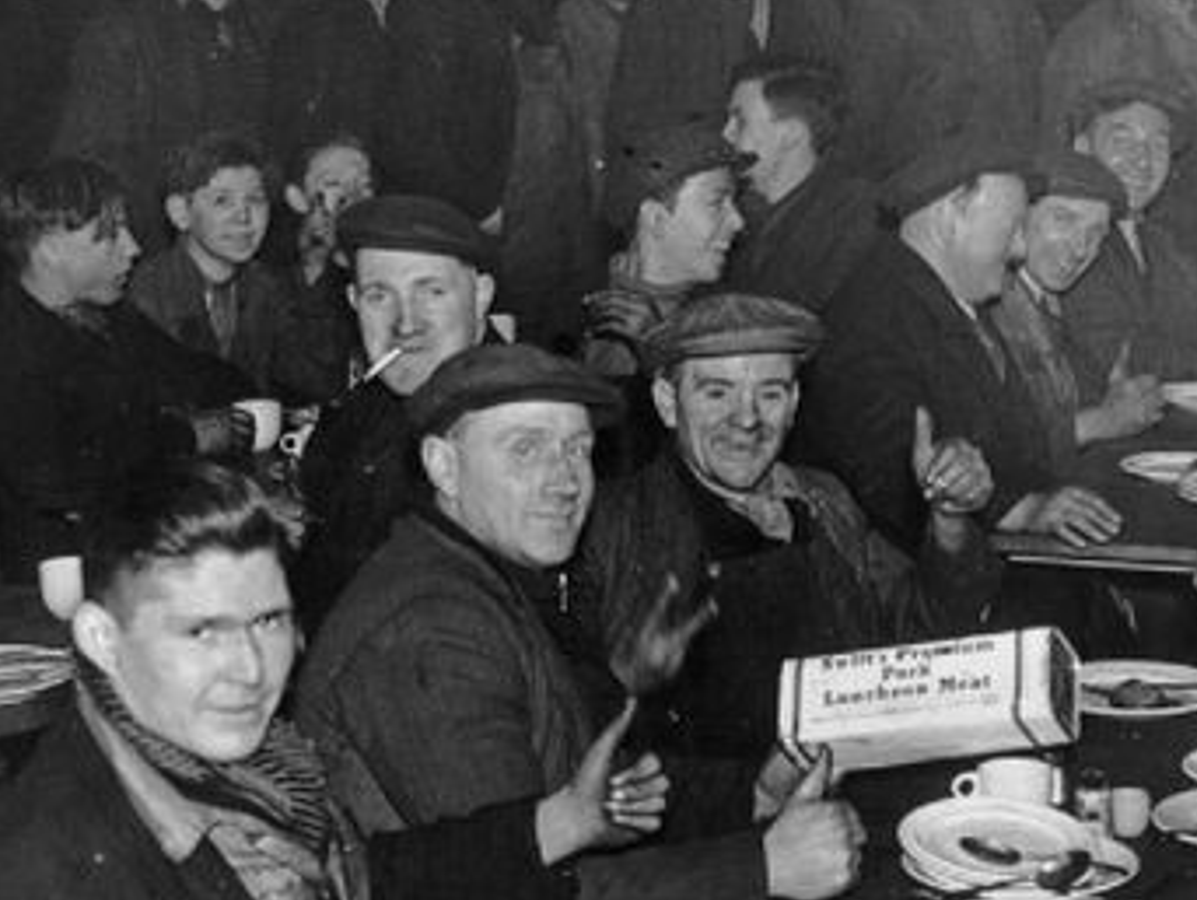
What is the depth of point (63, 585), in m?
5.816
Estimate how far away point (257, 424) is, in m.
7.074
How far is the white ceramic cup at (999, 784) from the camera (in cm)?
437.5
